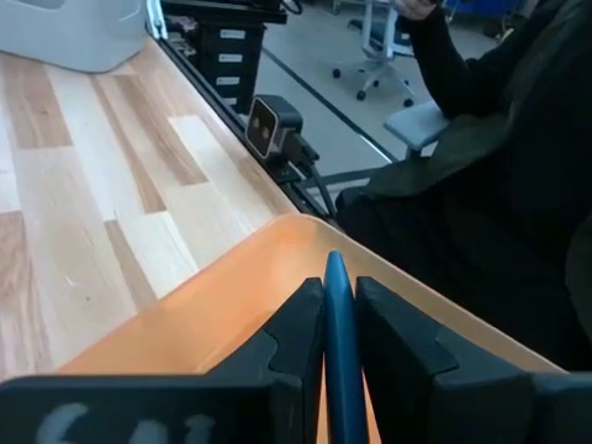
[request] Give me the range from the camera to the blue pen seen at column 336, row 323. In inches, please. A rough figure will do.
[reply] Depth: 4 in.
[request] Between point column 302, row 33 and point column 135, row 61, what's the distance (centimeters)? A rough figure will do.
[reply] Close to 374 cm.
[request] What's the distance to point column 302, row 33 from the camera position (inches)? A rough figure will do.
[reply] Around 152 in.
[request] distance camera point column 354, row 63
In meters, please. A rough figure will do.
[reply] Depth: 3.45 m.
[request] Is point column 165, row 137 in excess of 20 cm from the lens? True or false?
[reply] True.
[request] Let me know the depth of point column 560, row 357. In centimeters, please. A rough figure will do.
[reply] Approximately 59 cm.
